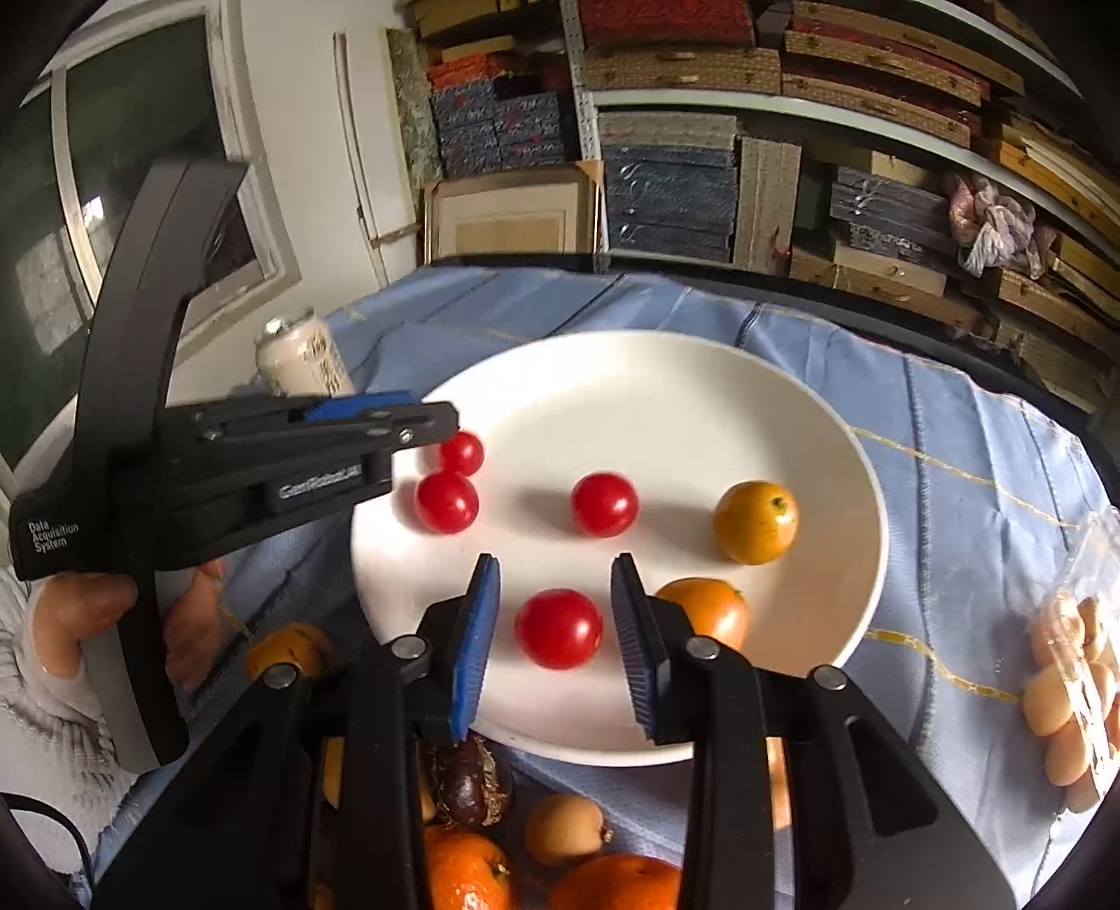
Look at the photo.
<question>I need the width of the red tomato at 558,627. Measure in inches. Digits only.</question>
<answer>1.2</answer>
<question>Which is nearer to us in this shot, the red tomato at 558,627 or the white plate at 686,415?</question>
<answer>red tomato</answer>
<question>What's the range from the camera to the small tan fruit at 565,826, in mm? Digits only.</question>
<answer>100</answer>
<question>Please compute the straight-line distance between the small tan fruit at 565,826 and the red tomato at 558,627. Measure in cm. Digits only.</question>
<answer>7.2</answer>
